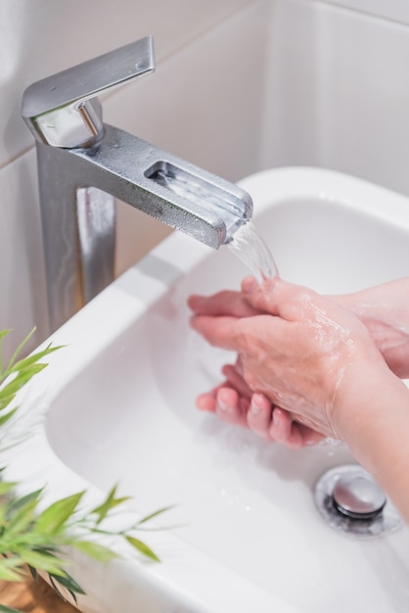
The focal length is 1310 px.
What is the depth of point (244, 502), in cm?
96.4
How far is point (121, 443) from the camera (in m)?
0.957
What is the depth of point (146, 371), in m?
0.985
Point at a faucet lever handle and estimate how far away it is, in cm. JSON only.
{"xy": [79, 93], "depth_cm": 83.8}
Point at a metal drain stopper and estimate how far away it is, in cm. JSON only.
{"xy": [354, 502], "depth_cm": 97.2}
